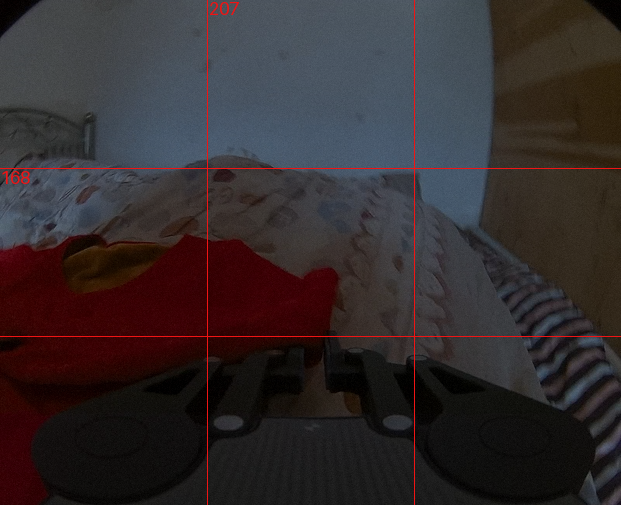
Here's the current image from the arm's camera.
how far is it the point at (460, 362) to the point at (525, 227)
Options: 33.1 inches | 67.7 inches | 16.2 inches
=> 33.1 inches
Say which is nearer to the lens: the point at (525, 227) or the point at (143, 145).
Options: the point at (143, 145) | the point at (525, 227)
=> the point at (525, 227)
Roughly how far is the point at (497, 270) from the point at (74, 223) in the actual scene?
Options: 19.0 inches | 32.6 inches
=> 32.6 inches
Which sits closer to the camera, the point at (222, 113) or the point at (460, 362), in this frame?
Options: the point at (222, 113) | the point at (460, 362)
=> the point at (460, 362)
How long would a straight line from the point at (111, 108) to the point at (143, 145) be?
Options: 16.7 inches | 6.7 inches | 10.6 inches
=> 16.7 inches
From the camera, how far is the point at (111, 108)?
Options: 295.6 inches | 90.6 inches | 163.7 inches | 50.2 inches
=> 50.2 inches
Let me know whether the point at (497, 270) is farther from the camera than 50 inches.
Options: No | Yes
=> No
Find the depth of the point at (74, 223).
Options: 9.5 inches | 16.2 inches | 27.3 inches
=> 16.2 inches
